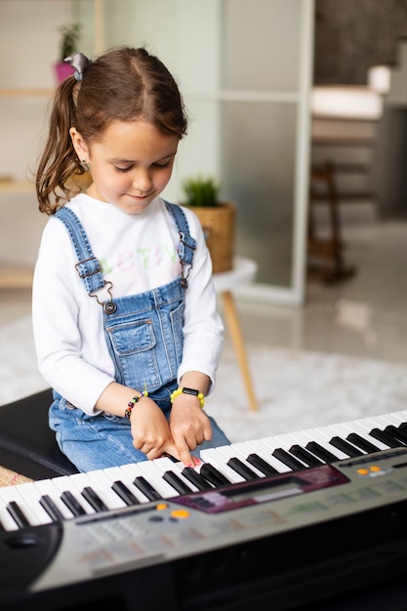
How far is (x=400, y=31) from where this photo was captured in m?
7.24

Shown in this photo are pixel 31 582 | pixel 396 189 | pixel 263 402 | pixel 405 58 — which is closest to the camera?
pixel 31 582

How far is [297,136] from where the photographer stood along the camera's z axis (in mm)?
4508

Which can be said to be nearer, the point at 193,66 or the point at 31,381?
the point at 31,381

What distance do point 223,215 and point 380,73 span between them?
5143 millimetres

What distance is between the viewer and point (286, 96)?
448cm

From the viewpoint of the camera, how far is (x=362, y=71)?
7.46 meters

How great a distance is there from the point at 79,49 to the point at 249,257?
1.47 m

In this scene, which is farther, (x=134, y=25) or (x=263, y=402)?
(x=134, y=25)

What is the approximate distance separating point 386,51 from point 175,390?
6485 millimetres

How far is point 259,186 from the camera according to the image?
472 centimetres

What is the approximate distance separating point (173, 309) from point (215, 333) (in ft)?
0.31

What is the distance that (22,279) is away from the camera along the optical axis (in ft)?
15.1

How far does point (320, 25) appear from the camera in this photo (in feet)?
23.8

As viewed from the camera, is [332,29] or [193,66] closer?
[193,66]

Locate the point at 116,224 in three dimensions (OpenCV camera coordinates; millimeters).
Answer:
(-148, -139, 1474)

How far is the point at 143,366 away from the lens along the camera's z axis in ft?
4.89

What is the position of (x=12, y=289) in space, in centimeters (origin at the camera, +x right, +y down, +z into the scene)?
(-109, -9, 493)

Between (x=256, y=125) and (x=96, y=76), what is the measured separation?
3.36 meters

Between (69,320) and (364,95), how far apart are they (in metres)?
6.57

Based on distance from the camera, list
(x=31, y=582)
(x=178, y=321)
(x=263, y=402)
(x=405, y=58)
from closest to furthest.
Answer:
(x=31, y=582) → (x=178, y=321) → (x=263, y=402) → (x=405, y=58)

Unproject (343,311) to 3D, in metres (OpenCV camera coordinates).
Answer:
(0.74, 0.03, 4.55)

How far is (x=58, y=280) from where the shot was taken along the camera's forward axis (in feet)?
4.58
